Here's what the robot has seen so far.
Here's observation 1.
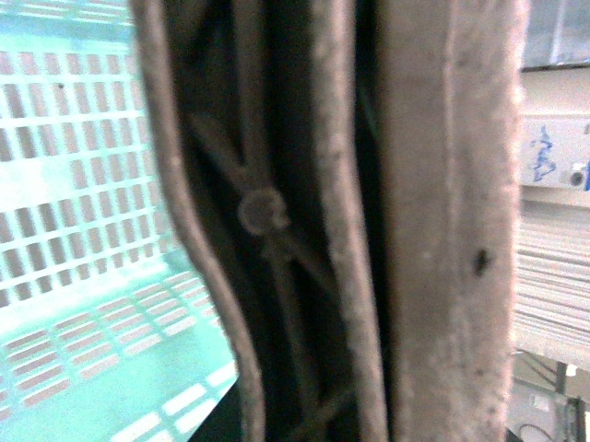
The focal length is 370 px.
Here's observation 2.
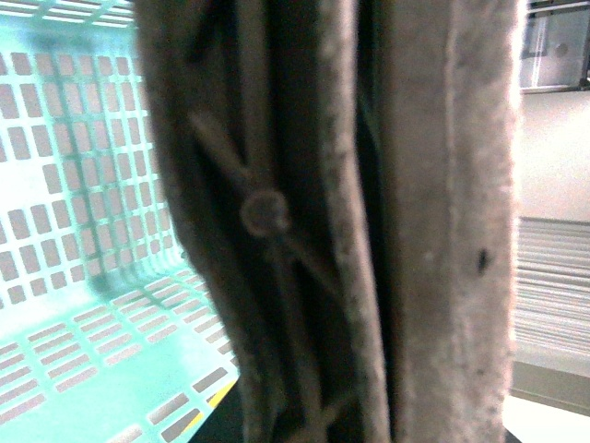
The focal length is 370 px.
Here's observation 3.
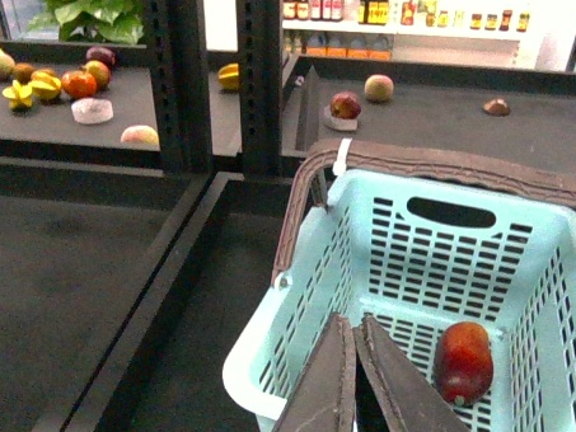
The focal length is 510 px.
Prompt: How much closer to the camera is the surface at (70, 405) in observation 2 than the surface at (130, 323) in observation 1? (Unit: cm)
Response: 7.2 centimeters

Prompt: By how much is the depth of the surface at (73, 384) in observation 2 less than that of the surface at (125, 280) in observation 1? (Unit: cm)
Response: 9.0 centimeters

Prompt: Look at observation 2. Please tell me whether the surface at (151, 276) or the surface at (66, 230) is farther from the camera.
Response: the surface at (151, 276)

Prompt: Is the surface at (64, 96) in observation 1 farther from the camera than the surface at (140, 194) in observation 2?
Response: no

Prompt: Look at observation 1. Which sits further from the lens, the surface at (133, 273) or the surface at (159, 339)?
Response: the surface at (133, 273)

